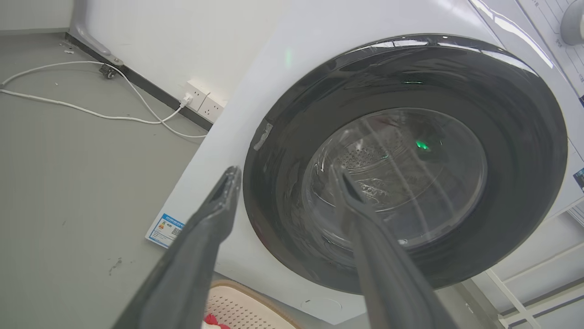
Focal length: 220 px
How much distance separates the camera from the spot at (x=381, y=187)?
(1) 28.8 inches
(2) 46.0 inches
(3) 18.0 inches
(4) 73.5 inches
3

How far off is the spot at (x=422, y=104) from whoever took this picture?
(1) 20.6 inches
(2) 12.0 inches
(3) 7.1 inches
2

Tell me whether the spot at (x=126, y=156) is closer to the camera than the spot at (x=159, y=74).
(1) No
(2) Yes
2

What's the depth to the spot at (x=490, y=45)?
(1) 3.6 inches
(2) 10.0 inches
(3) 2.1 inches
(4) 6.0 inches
2

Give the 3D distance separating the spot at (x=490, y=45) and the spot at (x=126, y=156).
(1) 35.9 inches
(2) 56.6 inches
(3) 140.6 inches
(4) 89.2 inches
1

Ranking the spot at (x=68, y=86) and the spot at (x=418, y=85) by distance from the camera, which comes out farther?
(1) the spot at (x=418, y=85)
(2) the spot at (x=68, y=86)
2

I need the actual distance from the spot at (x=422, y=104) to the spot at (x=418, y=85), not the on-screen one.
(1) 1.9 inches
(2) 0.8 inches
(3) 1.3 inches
3

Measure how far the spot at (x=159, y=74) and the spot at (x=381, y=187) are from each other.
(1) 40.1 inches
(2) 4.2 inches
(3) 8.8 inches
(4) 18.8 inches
1

